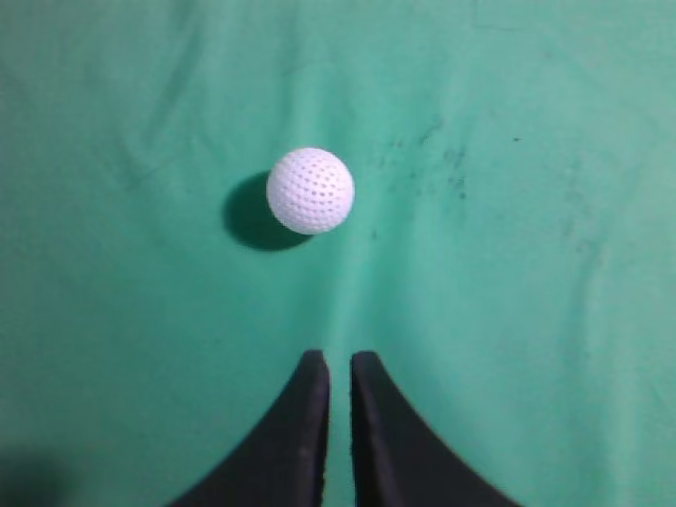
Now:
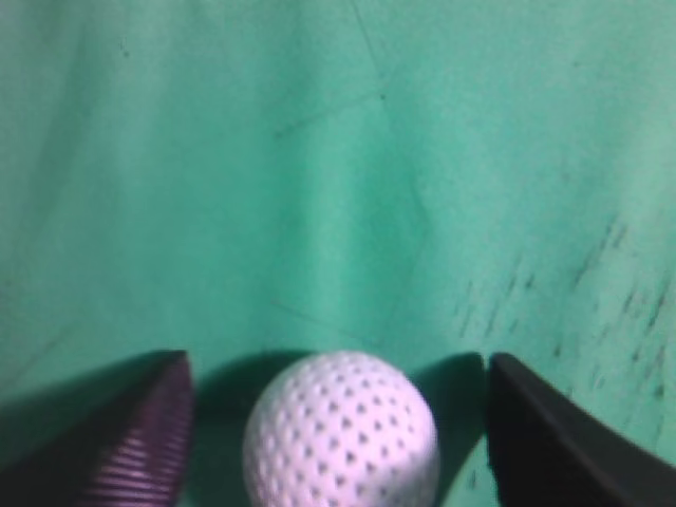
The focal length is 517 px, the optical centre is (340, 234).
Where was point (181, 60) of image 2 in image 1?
[240, 38]
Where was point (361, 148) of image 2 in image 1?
[325, 82]
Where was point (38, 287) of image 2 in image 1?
[162, 135]
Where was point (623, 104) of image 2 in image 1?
[449, 71]
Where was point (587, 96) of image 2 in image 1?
[432, 67]
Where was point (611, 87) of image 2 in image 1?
[443, 63]
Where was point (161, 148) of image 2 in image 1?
[228, 76]
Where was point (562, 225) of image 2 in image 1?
[420, 124]
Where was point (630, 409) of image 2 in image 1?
[452, 212]
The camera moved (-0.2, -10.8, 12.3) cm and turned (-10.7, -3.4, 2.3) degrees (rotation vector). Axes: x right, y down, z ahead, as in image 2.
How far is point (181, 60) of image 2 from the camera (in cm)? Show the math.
Match in image 1: (240, 38)
Lens distortion: small
Corrected for the turn = (240, 38) rotated by (10.7, 3.4, -2.3) degrees = (253, -75)
Shift in y = -75 - 60 = -135 px
Pixels from centre = -75 - 234 = -309 px
Depth = (focal length * move down - pixels from centre * move ahead) / shift = (517 * (-10.8) - (-309) * 12.3) / (-135) = (-5583.6 - (-3800.7)) / (-135) = -1782.9 / (-135) = 13.2 cm
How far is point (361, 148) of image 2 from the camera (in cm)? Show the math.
Match in image 1: (325, 82)
Lens distortion: small
Corrected for the turn = (325, 82) rotated by (10.7, 3.4, -2.3) degrees = (347, -30)
Shift in y = -30 - 148 = -178 px
Pixels from centre = -30 - 234 = -264 px
Depth = (focal length * move down - pixels from centre * move ahead) / shift = (517 * (-10.8) - (-264) * 12.3) / (-178) = (-5583.6 - (-3247.2)) / (-178) = -2336.4 / (-178) = 13.1 cm
